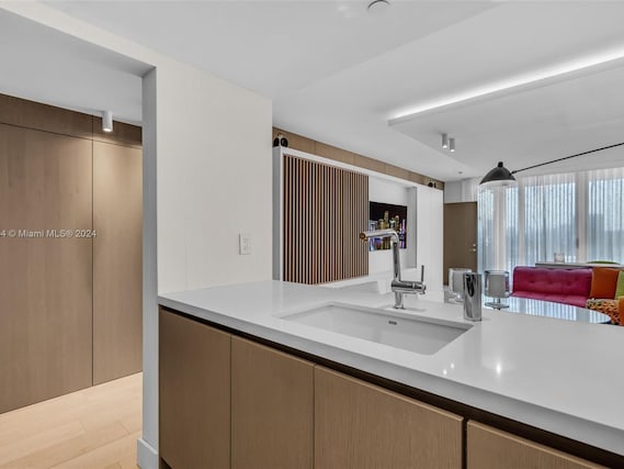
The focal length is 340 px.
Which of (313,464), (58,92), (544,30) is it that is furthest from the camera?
(58,92)

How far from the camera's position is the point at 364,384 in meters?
0.85

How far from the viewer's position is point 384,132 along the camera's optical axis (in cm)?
383

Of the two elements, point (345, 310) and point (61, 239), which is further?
point (61, 239)

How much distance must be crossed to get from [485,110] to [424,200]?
10.9ft

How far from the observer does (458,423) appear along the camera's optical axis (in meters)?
0.70

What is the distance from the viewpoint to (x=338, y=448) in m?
0.91

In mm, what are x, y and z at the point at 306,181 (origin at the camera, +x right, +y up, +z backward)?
(-59, 552, -3605)

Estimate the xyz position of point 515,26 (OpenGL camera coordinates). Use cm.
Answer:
(109, 111, -185)

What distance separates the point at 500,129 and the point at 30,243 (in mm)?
4266

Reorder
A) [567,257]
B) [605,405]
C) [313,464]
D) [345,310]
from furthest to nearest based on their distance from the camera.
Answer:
[567,257], [345,310], [313,464], [605,405]

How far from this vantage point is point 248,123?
223 cm

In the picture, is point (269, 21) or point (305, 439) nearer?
point (305, 439)

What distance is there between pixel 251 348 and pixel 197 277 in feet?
2.88

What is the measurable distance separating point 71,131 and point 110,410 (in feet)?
7.01

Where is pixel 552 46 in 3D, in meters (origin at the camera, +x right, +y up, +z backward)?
(1.43, 1.12, -2.07)

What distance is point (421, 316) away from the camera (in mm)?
1246

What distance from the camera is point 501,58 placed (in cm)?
221

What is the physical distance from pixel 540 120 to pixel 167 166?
3289 mm

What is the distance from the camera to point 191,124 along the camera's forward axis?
192cm

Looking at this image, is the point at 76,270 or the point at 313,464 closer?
the point at 313,464

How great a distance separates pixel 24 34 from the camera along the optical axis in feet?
4.84

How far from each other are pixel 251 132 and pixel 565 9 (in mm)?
1781
